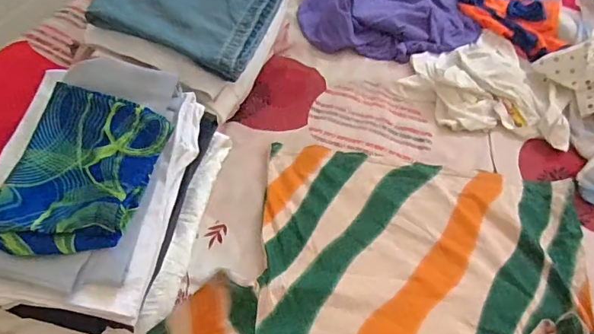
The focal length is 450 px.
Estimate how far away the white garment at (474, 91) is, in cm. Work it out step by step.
Edge pixels: (399, 79), (566, 109)
Physical size ≈ 32.5 cm
Apparent size = √((566 − 399)² + (109 − 79)²) = 170 px
Distance = focal length × physical size / apparent size = 450 × 32.5 / 170 = 86.0 cm
